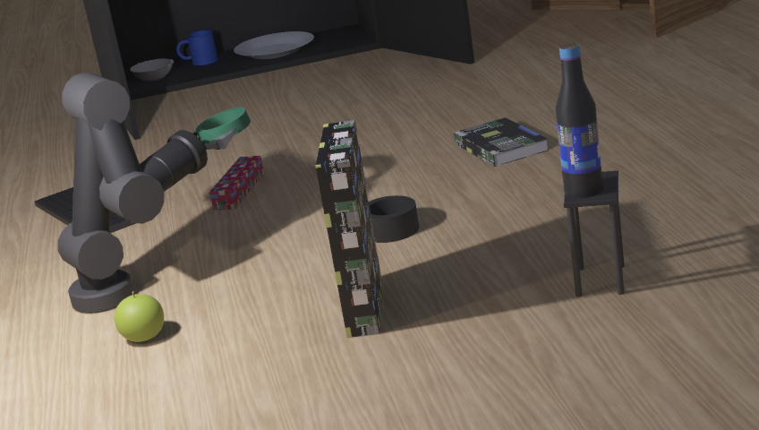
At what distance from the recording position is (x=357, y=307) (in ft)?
6.535

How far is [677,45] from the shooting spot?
3.165 metres

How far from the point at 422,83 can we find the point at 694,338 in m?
1.474

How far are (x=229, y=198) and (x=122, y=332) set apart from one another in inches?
22.21

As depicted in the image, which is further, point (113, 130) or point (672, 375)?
point (113, 130)

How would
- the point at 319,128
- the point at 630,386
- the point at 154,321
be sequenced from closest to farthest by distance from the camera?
the point at 630,386
the point at 154,321
the point at 319,128

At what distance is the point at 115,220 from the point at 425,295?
78.4cm

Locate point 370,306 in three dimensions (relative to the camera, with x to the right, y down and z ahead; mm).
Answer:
(-15, 142, 1991)

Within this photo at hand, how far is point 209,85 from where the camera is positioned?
11.398ft

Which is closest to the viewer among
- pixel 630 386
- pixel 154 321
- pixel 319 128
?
pixel 630 386

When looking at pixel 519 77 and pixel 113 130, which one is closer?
pixel 113 130

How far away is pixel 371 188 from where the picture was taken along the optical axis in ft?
8.492

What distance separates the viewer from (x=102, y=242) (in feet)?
7.255

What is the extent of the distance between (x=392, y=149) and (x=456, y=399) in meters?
1.069

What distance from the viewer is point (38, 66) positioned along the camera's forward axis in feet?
13.015

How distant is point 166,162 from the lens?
87.50 inches

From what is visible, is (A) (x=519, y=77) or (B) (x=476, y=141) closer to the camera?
(B) (x=476, y=141)

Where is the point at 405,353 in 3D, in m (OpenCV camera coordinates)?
(0.040, 0.208, 1.939)

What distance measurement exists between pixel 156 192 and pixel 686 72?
137.1 cm

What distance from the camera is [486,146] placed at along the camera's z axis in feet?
8.646

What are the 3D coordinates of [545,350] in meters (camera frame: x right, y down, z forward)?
(0.243, 0.198, 1.883)

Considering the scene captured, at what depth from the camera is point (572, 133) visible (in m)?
1.925

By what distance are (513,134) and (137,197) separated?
869mm
